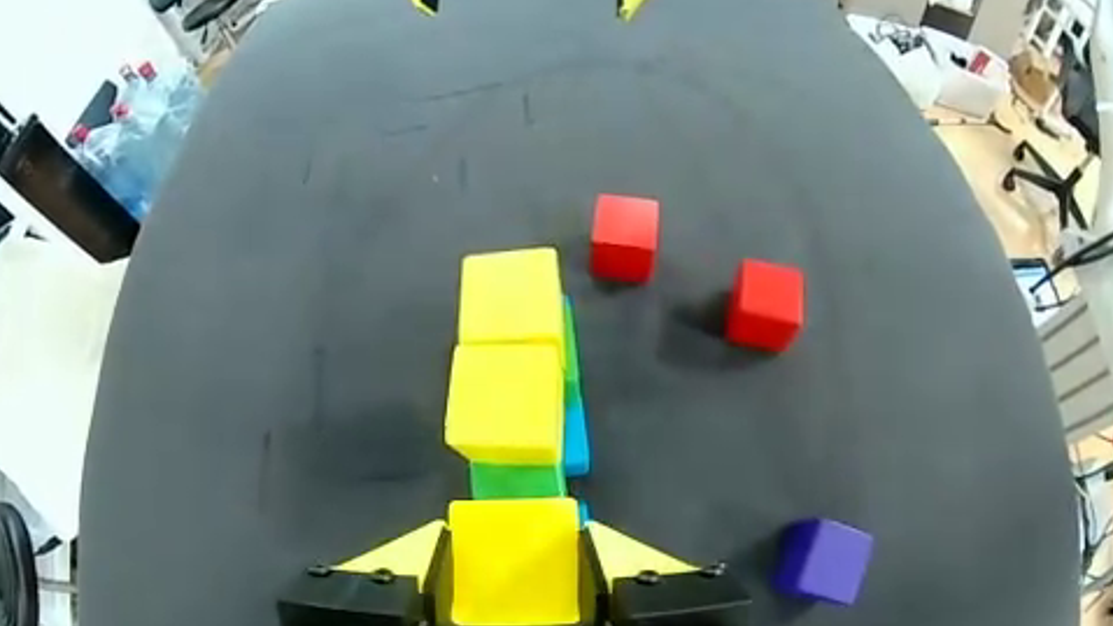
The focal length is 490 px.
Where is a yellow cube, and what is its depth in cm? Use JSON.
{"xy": [515, 548], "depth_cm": 10.6}
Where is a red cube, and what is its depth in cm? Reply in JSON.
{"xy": [622, 238], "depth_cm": 22.2}
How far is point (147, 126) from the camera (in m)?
1.215
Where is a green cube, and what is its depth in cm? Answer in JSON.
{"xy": [499, 478], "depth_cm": 15.3}
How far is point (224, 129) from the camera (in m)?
0.375
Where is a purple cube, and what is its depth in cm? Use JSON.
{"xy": [825, 555], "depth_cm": 15.1}
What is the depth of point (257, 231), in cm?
30.4
